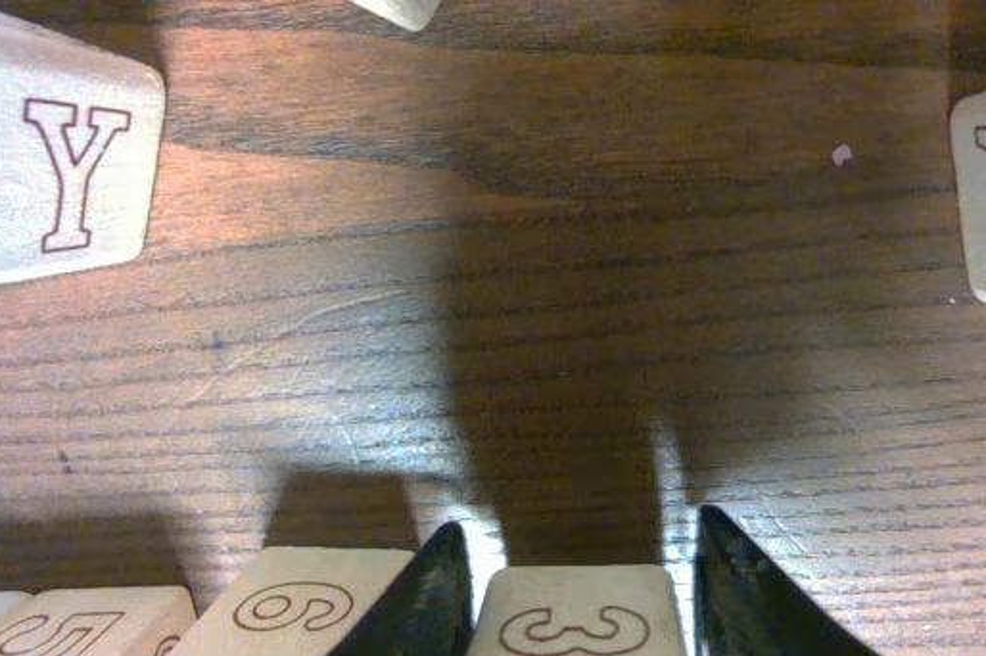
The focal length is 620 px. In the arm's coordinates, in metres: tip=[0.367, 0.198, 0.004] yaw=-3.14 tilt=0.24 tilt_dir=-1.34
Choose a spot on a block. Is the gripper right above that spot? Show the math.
Block: at (62, 104)
Where the gripper would land: (564, 570)
Gap right in the picture ≈ -0.062 m
Gap up in the picture ≈ 0.066 m
Picture right, in the arm's axes = (cos(yaw), sin(yaw)) = (cos(-3.14), sin(-3.14)) = (-1.000, -0.002)
Picture up, in the arm's axes = (-sin(yaw), cos(yaw)) = (0.002, -1.000)
Move = gap right × picture right + gap up × picture up = -0.062 × (-1.000, -0.002) + 0.066 × (0.002, -1.000) = (0.062, -0.066) m
Target = tip + move = (0.367, 0.198) + (0.062, -0.066) = (0.429, 0.132) m
Distance to move = √(0.062² + (-0.066)²) = 0.091 m
Lined up (within 0.02 m)? 0.091 ≥ 0.02, so no
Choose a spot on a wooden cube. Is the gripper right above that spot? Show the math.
Wooden cube: at (292, 605)
Where the gripper would land: (564, 570)
Gap right in the picture ≈ -0.042 m
Gap up in the picture ≈ -0.006 m
Picture right, in the arm's axes = (cos(yaw), sin(yaw)) = (cos(-3.14), sin(-3.14)) = (-1.000, -0.002)
Picture up, in the arm's axes = (-sin(yaw), cos(yaw)) = (0.002, -1.000)
Move = gap right × picture right + gap up × picture up = -0.042 × (-1.000, -0.002) + (-0.006) × (0.002, -1.000) = (0.042, 0.006) m
Target = tip + move = (0.367, 0.198) + (0.042, 0.006) = (0.409, 0.204) m
Distance to move = √(0.042² + 0.006²) = 0.042 m
Lined up (within 0.02 m)? 0.042 ≥ 0.02, so no
